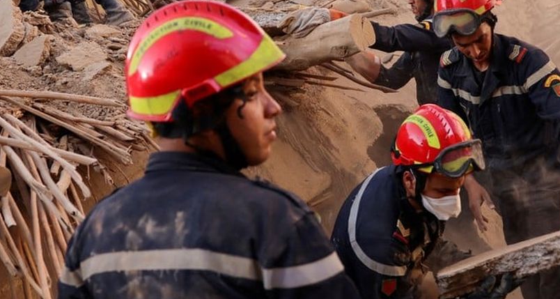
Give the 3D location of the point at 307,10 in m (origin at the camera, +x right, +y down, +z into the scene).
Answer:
(0.17, -0.84, 4.64)

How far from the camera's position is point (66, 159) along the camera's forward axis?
3391 mm

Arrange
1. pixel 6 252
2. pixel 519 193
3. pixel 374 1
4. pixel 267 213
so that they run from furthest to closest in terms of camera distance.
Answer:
1. pixel 374 1
2. pixel 519 193
3. pixel 6 252
4. pixel 267 213

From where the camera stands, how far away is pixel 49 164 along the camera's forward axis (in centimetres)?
345

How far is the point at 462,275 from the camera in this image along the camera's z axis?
3404mm

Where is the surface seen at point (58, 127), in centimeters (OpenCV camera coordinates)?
(-107, -11, 380)

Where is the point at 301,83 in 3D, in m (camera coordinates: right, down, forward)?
(0.15, -0.43, 5.03)

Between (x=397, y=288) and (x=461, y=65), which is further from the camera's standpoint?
(x=461, y=65)

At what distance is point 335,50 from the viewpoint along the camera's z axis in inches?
170

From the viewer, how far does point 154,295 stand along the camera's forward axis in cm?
172

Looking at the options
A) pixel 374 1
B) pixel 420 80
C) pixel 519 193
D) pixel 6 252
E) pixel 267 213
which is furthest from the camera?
pixel 374 1

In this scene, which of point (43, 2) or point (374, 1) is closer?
point (43, 2)

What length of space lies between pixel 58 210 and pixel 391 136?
11.7 feet

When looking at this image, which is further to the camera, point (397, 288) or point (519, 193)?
point (519, 193)

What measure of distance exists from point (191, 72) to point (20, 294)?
7.11 feet

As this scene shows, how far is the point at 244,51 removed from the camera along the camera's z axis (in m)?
1.82

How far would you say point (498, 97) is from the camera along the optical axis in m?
4.28

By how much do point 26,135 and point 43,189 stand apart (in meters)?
0.49

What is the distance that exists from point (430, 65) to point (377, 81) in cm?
39

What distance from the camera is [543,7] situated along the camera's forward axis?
8.96m

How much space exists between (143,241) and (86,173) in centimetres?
206

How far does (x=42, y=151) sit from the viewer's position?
3.27m

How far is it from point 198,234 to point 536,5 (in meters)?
8.25
